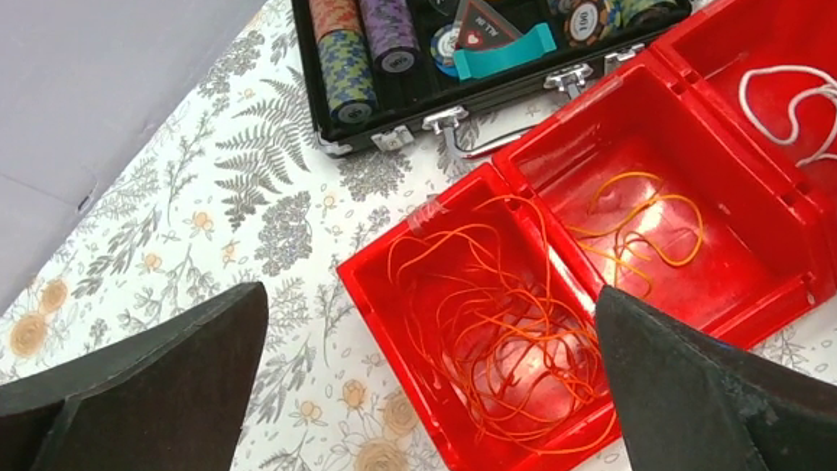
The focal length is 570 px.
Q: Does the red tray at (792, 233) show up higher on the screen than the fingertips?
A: Yes.
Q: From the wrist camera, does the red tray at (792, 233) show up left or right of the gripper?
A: For the red tray at (792, 233), it's right.
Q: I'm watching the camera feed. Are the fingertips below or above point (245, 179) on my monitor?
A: The fingertips appear below point (245, 179) in the picture.
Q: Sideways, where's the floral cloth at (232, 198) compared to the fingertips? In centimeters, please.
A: Best guess: 17.8 cm left.
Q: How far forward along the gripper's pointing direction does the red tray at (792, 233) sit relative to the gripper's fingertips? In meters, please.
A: About 0.119 m along the axis.
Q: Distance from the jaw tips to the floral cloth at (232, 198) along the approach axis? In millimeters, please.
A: About 254 mm, forward only.
